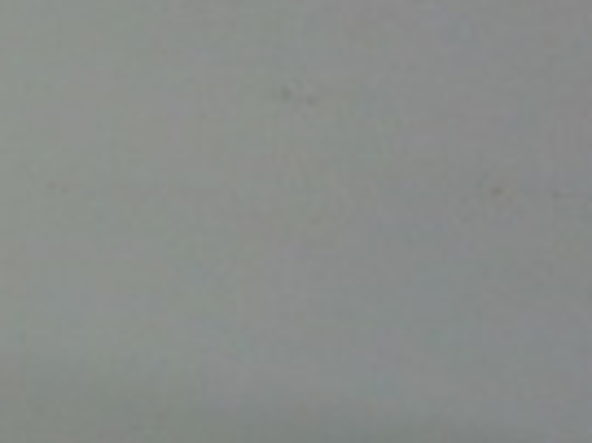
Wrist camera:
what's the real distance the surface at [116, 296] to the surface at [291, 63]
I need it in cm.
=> Close to 8.0 centimeters.
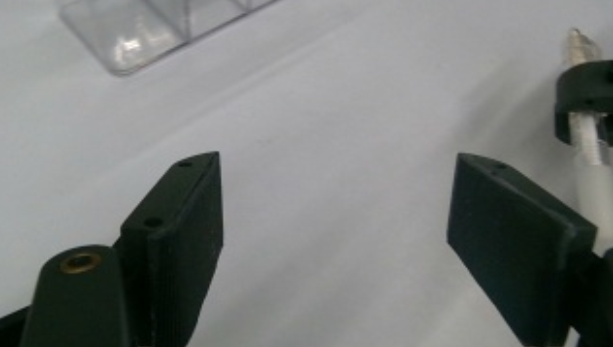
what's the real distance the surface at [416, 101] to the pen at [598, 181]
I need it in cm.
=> Close to 10.5 centimeters.
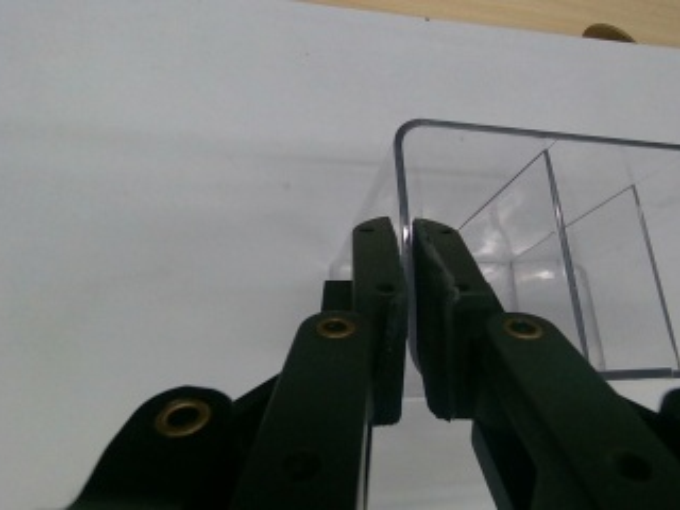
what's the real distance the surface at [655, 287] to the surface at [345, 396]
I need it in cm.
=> Close to 22.9 centimeters.
